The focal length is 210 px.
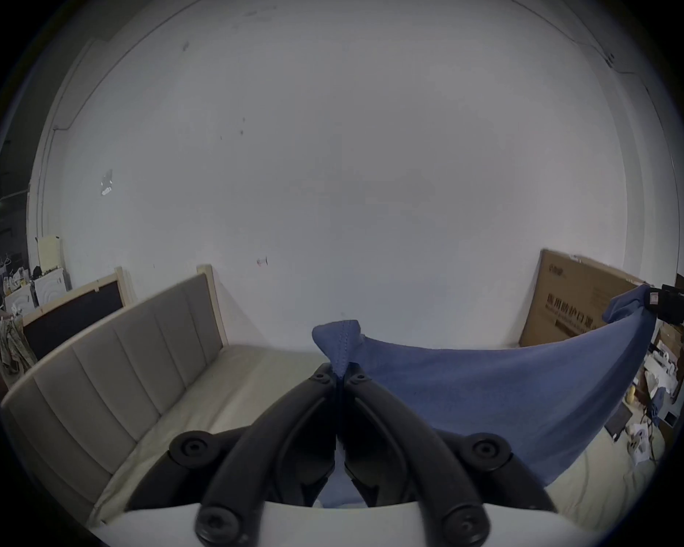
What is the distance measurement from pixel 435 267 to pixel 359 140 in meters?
0.544

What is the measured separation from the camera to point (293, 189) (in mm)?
707

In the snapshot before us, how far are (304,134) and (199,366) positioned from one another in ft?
3.225

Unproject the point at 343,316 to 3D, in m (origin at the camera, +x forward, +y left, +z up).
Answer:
(0.823, -0.006, -0.173)

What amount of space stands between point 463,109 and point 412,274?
712 millimetres

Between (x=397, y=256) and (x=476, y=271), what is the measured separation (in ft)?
1.124

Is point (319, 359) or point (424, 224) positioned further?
point (319, 359)

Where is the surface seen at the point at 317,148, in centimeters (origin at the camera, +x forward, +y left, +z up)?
(65.9, 8.8, 45.0)

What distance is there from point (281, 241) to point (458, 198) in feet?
2.249

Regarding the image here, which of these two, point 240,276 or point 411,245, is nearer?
point 411,245

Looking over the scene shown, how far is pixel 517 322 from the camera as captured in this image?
773 mm

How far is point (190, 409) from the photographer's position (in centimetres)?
46.5

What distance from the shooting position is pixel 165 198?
0.740 m

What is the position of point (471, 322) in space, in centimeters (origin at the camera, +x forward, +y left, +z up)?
(79.0, -57.4, -21.7)

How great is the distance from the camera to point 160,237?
79.5 centimetres

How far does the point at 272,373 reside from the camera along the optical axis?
702 mm

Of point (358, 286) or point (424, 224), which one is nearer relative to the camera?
point (424, 224)

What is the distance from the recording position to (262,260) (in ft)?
2.583

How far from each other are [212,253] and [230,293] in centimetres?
19.0

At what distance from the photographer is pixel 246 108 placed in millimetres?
620

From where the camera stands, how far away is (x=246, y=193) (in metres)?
0.720
